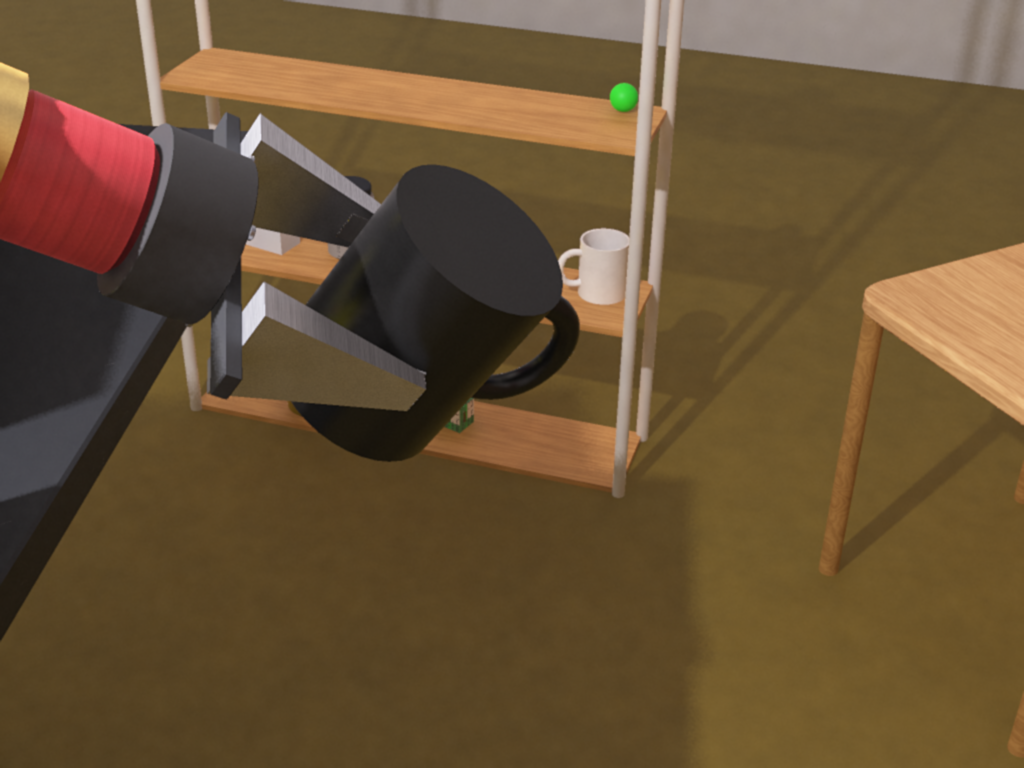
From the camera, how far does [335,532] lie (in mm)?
2068

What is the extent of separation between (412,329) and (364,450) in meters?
0.058

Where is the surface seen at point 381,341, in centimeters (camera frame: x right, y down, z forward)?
(-4.3, -1.4, 45.8)

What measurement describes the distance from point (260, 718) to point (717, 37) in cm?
263.9

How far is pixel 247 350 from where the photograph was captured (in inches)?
16.59

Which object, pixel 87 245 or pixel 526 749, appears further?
pixel 526 749

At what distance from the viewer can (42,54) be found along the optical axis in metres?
3.752

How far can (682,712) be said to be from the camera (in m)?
1.775

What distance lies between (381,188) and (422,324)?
267.0cm

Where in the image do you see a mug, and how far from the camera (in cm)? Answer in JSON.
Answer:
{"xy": [443, 306], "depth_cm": 44.4}

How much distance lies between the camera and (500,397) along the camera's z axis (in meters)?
0.533

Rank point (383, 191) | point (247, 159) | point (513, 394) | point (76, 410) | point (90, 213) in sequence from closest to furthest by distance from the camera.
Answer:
point (90, 213) < point (247, 159) < point (513, 394) < point (76, 410) < point (383, 191)

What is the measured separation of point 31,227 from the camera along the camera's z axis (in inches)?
16.07

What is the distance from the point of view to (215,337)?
1.391 feet

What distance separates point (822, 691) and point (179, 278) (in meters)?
1.539

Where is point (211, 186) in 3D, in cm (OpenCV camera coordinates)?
(-9.1, -6.0, 42.2)

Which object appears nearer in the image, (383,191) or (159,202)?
(159,202)

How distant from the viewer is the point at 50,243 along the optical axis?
0.415m
